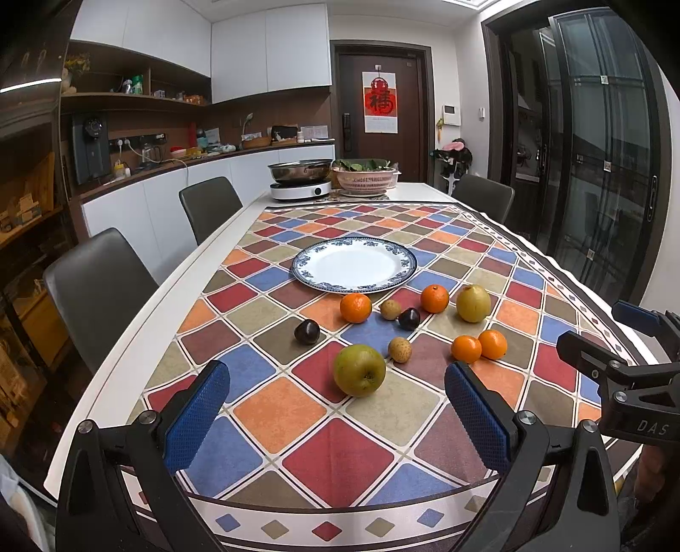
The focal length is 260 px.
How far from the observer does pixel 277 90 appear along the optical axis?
160.4cm

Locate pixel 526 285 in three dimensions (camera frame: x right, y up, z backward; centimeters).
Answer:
(34.5, 0.7, -38.6)

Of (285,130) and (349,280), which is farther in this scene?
(285,130)

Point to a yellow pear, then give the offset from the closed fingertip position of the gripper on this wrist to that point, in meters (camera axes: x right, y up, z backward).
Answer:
(473,302), offset (0.171, 0.017, -0.165)

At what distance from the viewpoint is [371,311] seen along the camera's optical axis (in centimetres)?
35.2

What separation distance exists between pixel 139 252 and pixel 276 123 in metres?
1.747

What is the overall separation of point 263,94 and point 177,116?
76.3 centimetres

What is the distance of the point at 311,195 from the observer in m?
0.935

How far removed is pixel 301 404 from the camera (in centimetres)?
23.0

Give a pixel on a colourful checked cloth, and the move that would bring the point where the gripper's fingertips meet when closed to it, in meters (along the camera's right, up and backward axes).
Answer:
(340, 458), offset (0.003, -0.104, -0.050)

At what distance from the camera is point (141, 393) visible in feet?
0.733

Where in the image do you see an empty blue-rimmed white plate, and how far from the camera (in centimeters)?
[355,265], 46.5 centimeters

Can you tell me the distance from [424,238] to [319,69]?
1905 mm

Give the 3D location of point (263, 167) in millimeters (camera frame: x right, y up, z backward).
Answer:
(-613, 1011, -1947)

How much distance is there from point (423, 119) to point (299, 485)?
282.9cm

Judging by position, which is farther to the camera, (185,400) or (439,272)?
(439,272)

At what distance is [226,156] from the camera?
1.817 meters

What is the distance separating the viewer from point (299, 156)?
193.0 centimetres

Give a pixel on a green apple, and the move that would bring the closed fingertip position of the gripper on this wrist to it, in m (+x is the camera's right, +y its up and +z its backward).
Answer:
(359,370), offset (0.020, -0.036, -0.086)

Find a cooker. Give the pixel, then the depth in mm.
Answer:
(300, 192), 920 mm

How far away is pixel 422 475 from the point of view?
0.525ft

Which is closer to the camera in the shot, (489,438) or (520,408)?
(489,438)
